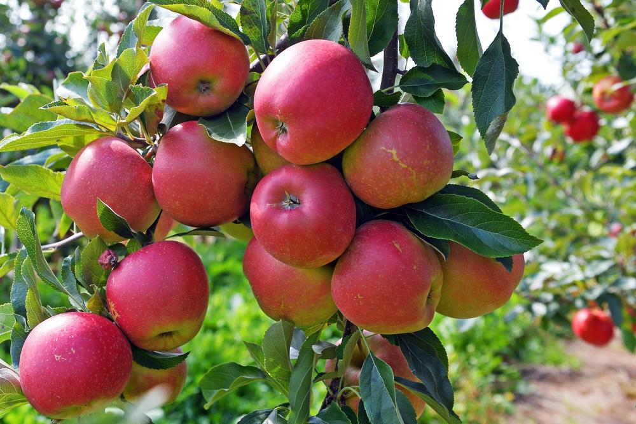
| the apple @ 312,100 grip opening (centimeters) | 7.6 |
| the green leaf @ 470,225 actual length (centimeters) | 8.4 |
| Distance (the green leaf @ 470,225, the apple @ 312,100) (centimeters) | 12.5 |
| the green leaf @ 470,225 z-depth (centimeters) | 50.4 |
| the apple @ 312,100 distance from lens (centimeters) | 48.5 |
